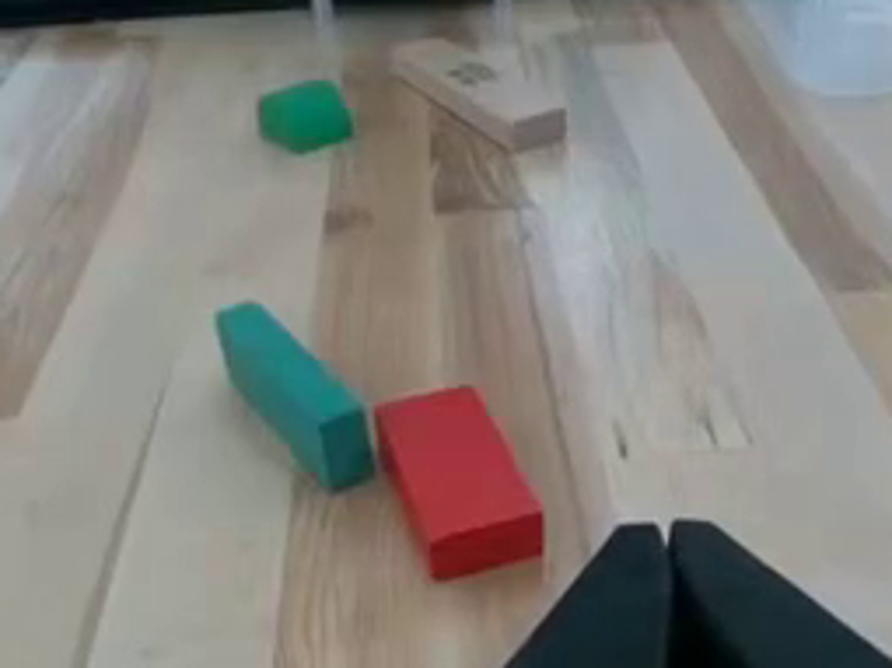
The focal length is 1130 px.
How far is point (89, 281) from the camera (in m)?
0.42
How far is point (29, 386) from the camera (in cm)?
36.0
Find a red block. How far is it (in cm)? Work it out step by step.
Location: (446, 456)
Endpoints: (407, 504), (512, 456)
Apparent size = sqrt((512 - 407)^2 + (504 - 456)^2) = 115 px
True size ≈ 3.1 cm
Depth = focal length * true size / apparent size = 1130 * 3.1 / 115 = 30.5 cm
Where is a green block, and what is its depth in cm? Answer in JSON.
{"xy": [306, 403], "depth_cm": 31.3}
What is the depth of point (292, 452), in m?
0.33
